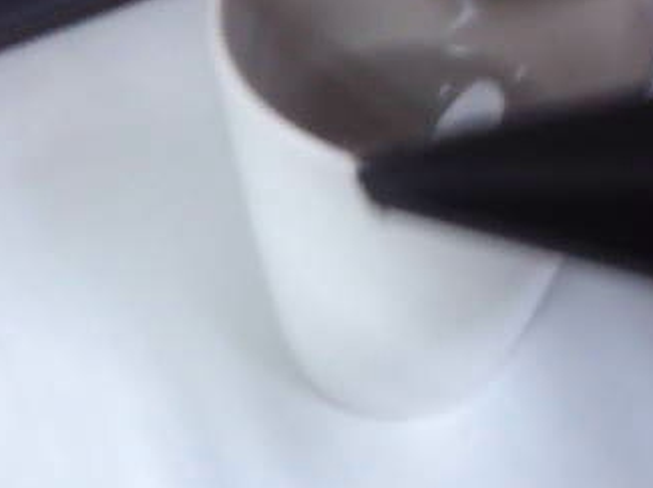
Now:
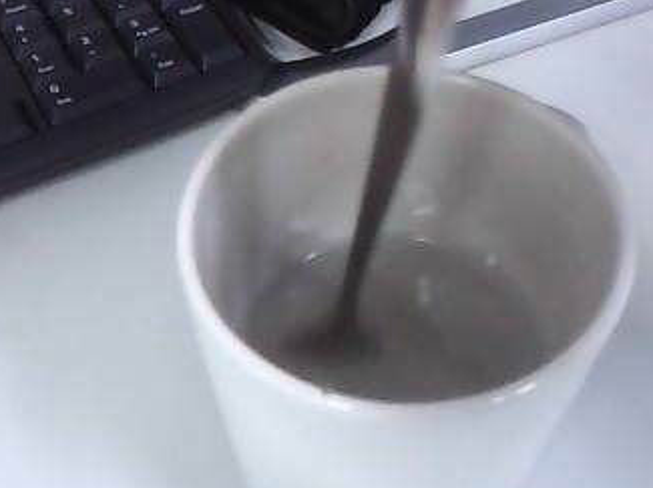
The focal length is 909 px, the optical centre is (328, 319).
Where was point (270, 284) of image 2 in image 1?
[298, 94]
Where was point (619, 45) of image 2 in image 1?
out of view
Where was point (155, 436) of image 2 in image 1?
[183, 270]
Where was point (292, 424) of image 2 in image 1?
[321, 199]
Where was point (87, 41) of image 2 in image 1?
out of view
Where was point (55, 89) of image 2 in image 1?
out of view
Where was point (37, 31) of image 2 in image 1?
out of view
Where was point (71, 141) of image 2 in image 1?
out of view
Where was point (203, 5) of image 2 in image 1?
out of view
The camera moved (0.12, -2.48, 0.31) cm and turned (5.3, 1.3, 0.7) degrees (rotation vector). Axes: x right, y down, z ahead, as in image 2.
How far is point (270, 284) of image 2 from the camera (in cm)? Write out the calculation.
Match in image 1: (298, 94)
Lens distortion: small
Corrected for the turn = (298, 94) rotated by (-5.3, -1.3, -0.7) degrees = (276, 182)
Parallax in y = 182 − 284 = -102 px
Pixels from centre = 182 − 319 = -137 px
Depth = (focal length × move down − pixels from centre × move ahead) / parallax = (909 × (-2.48) − (-137) × 0.31) / (-102) = (-2254.32 − (-42.47)) / (-102) = -2211.85 / (-102) = 21.7 cm
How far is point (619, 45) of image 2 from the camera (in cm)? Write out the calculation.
Match in image 1: out of view, so can't triangulate
Estimated depth ≈ 37.8 cm
